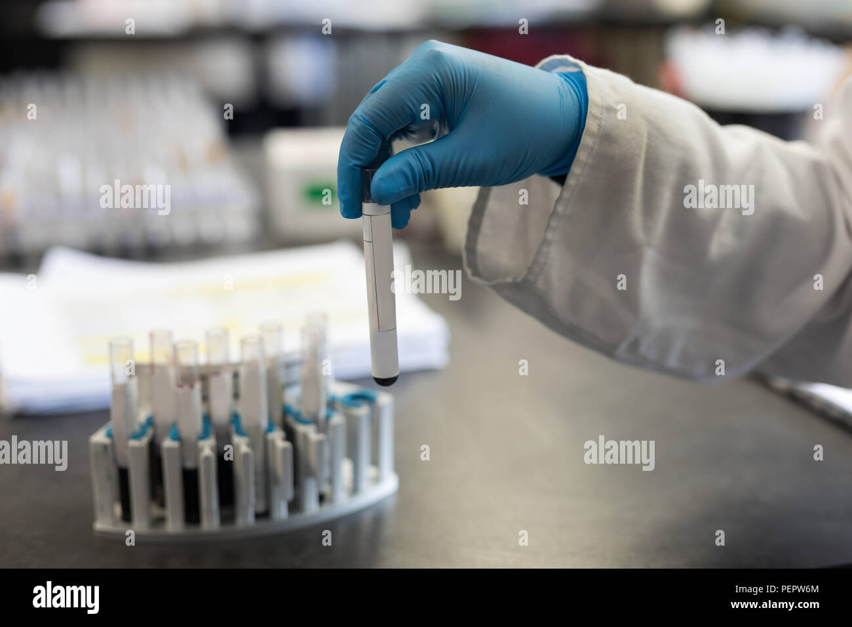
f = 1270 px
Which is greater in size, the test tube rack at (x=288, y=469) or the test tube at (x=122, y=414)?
the test tube rack
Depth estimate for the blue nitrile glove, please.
0.668 meters
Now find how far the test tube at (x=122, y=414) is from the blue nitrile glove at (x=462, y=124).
0.245 meters
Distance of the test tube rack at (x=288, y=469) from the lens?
0.716 meters
